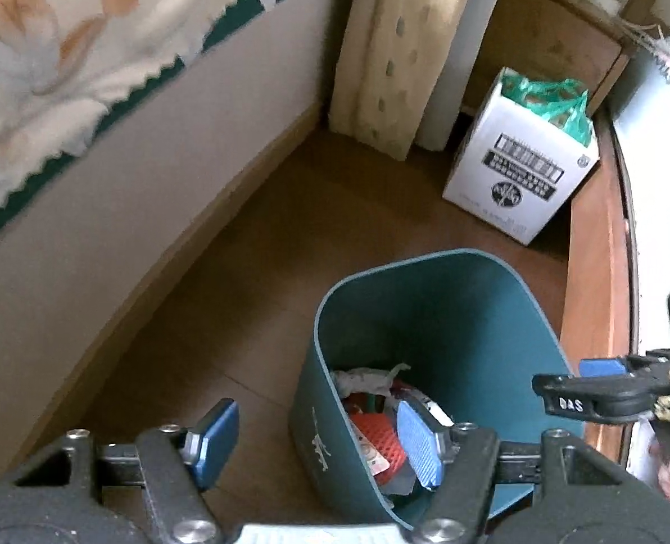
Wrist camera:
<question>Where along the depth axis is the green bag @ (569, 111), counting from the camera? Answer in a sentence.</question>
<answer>The green bag @ (569, 111) sits 67.0 centimeters from the camera.</answer>
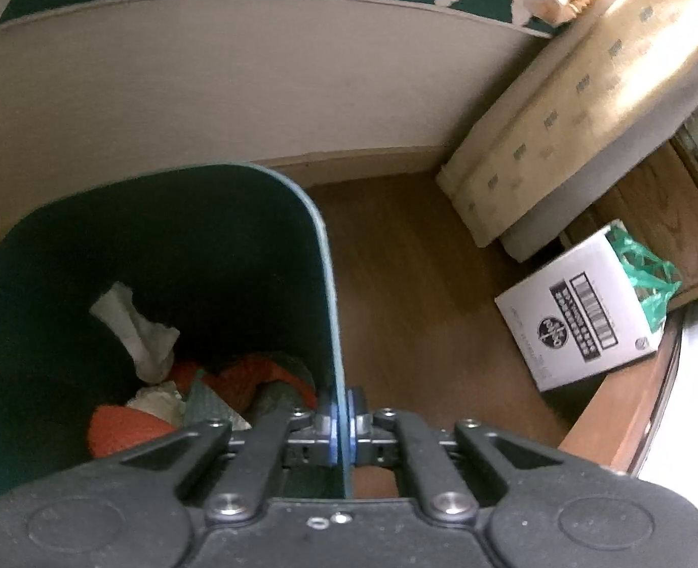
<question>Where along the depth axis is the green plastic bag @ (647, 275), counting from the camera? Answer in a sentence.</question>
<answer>The green plastic bag @ (647, 275) sits 44.4 centimeters from the camera.</answer>
